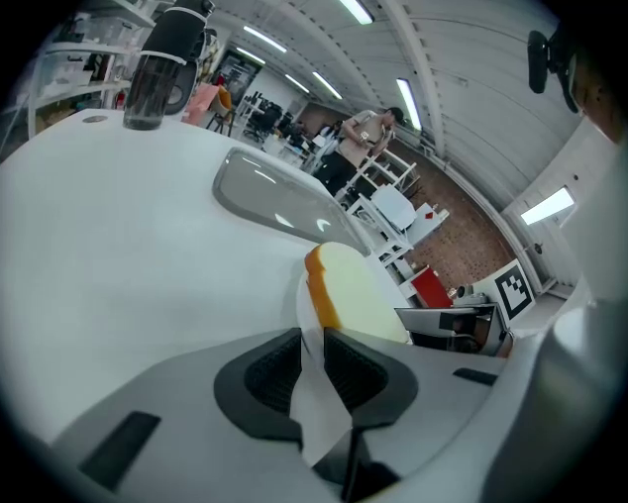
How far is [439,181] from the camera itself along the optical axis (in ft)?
9.144

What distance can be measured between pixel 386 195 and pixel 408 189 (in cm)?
276.5

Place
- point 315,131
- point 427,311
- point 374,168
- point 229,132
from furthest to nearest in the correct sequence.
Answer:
point 315,131 > point 374,168 > point 229,132 > point 427,311

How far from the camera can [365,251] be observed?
37.1cm

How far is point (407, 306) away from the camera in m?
0.350

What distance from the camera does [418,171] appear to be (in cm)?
308.1

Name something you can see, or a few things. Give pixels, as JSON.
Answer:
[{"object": "thin white plate", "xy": [319, 414]}, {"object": "bread", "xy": [359, 295]}]

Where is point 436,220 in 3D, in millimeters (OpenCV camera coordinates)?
(2427, -625, 2477)

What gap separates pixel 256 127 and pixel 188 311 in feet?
17.028

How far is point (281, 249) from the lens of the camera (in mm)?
190

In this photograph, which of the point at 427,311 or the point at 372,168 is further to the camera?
the point at 372,168

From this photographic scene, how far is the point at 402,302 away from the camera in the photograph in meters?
0.344

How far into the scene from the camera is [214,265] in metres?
0.118

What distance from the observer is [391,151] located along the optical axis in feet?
11.458

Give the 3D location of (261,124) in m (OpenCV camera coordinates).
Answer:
(-1.494, -3.634, 3.385)

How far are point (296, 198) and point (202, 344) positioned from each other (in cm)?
30.2

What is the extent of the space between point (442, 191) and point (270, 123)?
4823mm

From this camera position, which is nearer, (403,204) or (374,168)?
(403,204)
